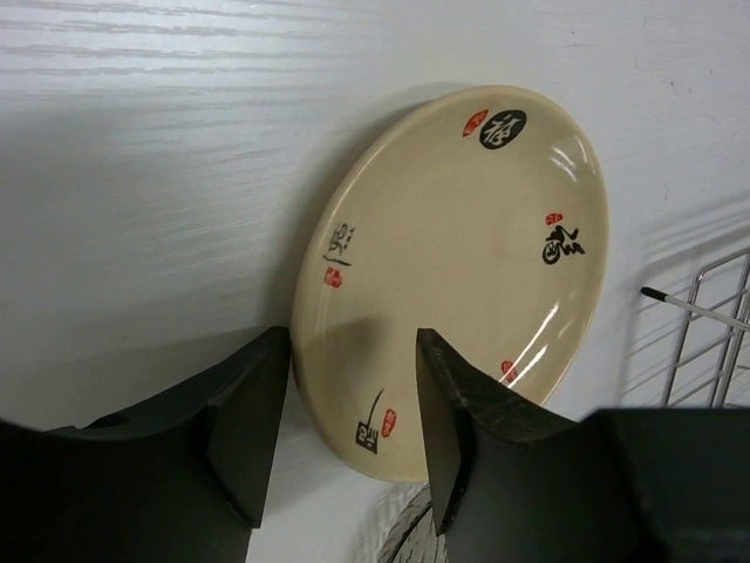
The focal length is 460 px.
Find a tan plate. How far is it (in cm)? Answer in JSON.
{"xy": [464, 229], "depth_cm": 17.7}
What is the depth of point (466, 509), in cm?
6.8
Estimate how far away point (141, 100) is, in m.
0.112
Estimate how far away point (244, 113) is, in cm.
12.6
